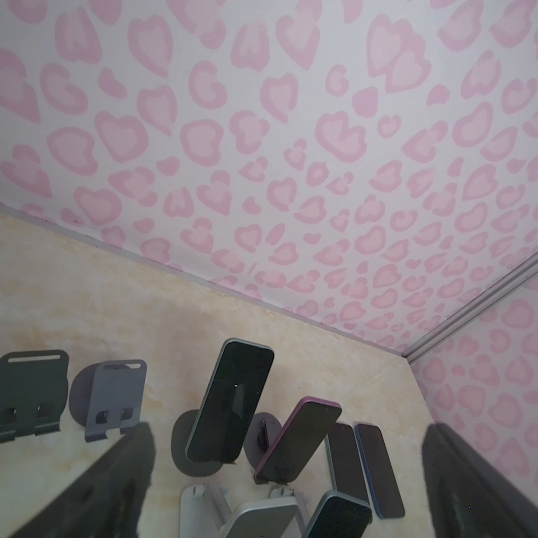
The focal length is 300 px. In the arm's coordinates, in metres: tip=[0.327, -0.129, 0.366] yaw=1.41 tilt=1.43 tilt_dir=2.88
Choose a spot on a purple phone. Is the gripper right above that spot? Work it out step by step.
Purple phone: at (313, 418)
Going straight down, the gripper lands: below the picture
Offset right in the picture ~ 0.203 m
Offset up in the picture ~ 0.173 m
Picture right, in the arm's axes = (cos(yaw), sin(yaw)) = (cos(1.41), sin(1.41)) = (0.160, 0.987)
Picture up, in the arm's axes = (-sin(yaw), cos(yaw)) = (-0.987, 0.160)
Move = offset right * picture right + offset up * picture up = 0.203 * (0.160, 0.987) + 0.173 * (-0.987, 0.160) = (-0.138, 0.228) m
New position = tip + move = (0.327, -0.129) + (-0.138, 0.228) = (0.189, 0.099) m
Distance to move = sqrt((-0.138)**2 + 0.228**2) = 0.267 m
Lined up (within 0.02 m)? 0.267 >= 0.02, so no
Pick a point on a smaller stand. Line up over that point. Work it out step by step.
Smaller stand: at (264, 429)
Going straight down, the gripper lands: below the picture
Offset right in the picture ~ 0.196 m
Offset up in the picture ~ 0.205 m
Picture right, in the arm's axes = (cos(yaw), sin(yaw)) = (cos(1.41), sin(1.41)) = (0.160, 0.987)
Picture up, in the arm's axes = (-sin(yaw), cos(yaw)) = (-0.987, 0.160)
Move = offset right * picture right + offset up * picture up = 0.196 * (0.160, 0.987) + 0.205 * (-0.987, 0.160) = (-0.171, 0.226) m
New position = tip + move = (0.327, -0.129) + (-0.171, 0.226) = (0.156, 0.097) m
Distance to move = sqrt((-0.171)**2 + 0.226**2) = 0.283 m
Already lined up (within 0.02 m)? 0.283 >= 0.02, so no
